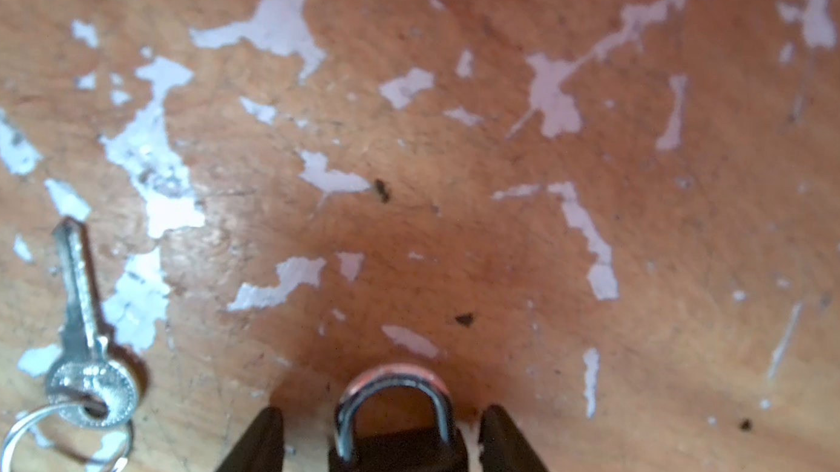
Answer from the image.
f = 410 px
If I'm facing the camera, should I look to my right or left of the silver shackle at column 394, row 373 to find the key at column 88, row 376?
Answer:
Right
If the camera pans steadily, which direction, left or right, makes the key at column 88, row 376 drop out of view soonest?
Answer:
Right
